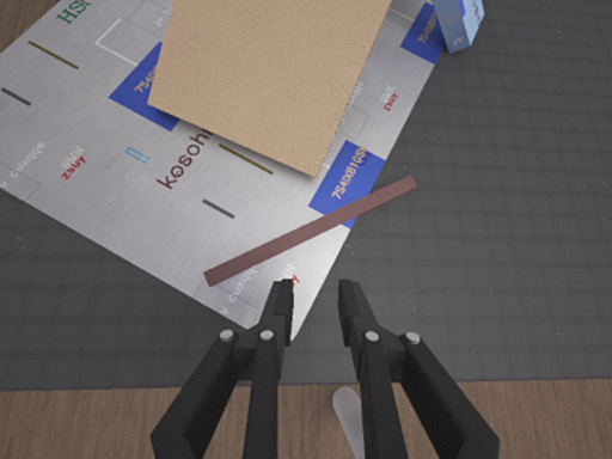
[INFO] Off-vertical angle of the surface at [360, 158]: 90°
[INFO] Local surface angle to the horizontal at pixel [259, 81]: 28°
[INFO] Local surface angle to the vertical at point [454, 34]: 0°
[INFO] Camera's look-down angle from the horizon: 76°
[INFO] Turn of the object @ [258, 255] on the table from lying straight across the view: 27°
